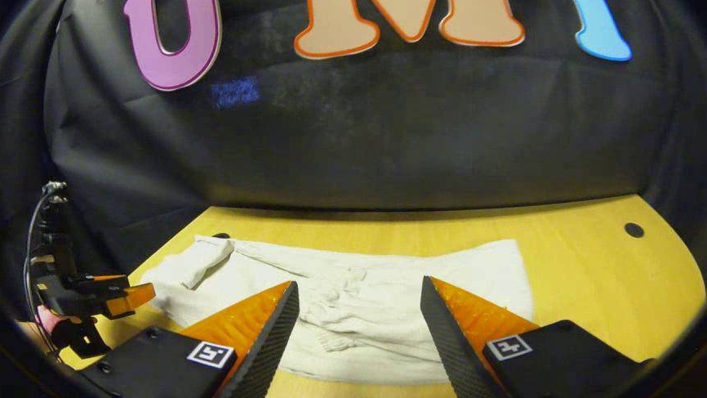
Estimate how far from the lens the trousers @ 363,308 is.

299 millimeters

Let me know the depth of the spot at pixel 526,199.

449 millimeters

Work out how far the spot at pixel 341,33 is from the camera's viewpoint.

305 millimeters

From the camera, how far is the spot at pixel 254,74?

361 millimeters

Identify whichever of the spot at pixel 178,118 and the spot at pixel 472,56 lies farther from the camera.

The spot at pixel 178,118

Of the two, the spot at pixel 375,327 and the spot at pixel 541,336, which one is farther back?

The spot at pixel 375,327

